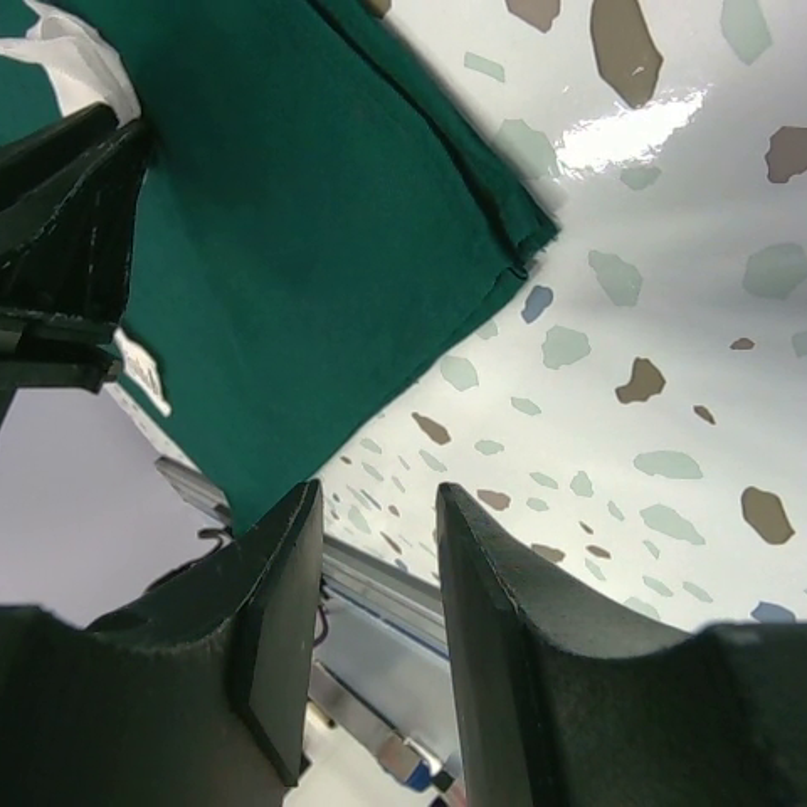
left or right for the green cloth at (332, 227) Left
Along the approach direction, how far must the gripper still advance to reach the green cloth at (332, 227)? 4.0 inches
